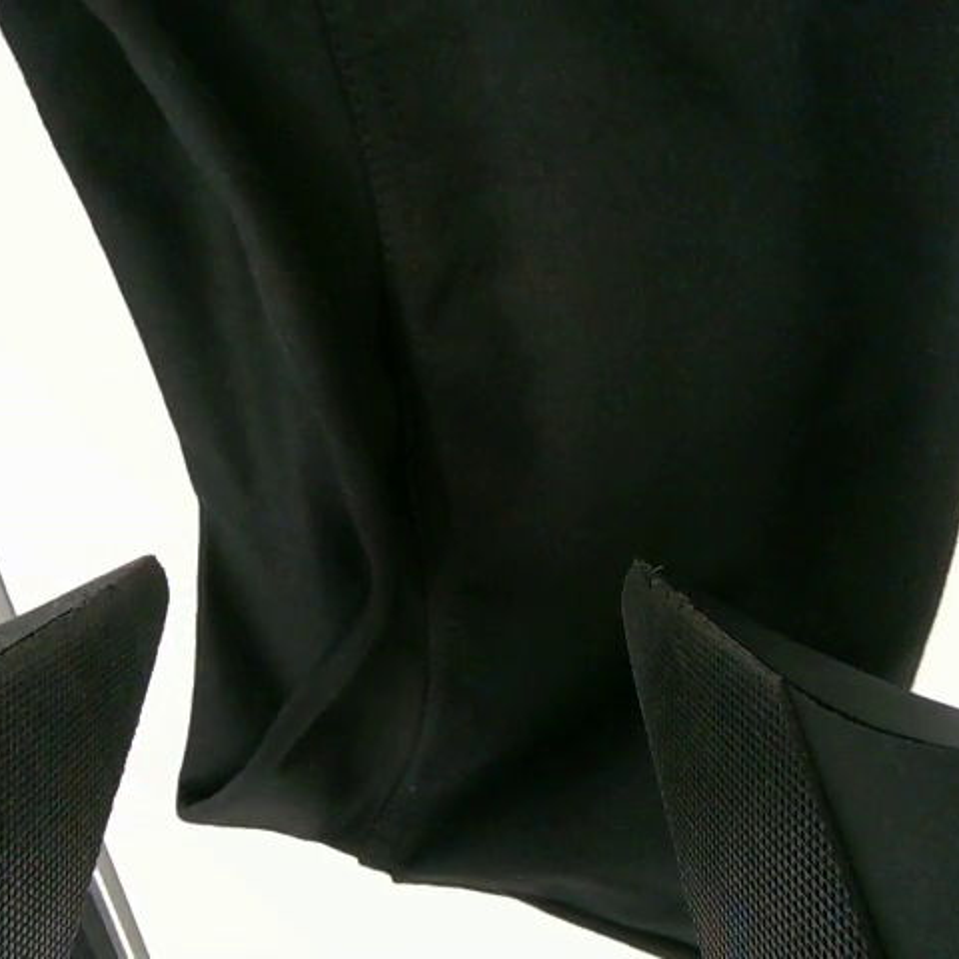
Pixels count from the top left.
From the end effector fingertips to the clothing at (522, 298) it is 0.067 metres.
